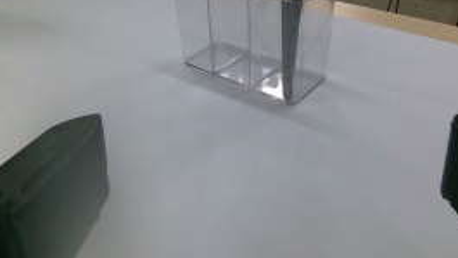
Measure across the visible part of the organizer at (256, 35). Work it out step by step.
Real size ≈ 13.3 cm
Edge pixels: (176, 11), (330, 33)
Size in pixels = √((330 - 176)² + (33 - 11)²) = 156 px
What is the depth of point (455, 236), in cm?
19.4
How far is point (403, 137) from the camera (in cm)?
26.1
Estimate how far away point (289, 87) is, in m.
0.291
